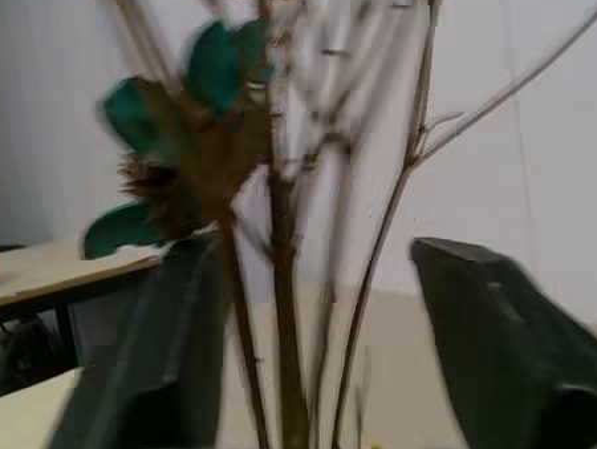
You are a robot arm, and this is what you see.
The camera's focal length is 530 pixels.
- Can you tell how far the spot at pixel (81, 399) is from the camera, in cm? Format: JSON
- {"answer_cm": 6.8}
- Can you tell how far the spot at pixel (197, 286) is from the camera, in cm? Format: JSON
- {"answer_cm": 7.9}
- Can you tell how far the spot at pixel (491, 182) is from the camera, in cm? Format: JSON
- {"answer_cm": 65.9}
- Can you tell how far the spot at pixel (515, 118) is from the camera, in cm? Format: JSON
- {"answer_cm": 62.3}
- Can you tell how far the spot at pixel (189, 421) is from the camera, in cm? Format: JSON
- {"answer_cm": 7.2}
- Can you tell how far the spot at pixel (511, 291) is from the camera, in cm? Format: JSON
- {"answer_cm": 7.7}
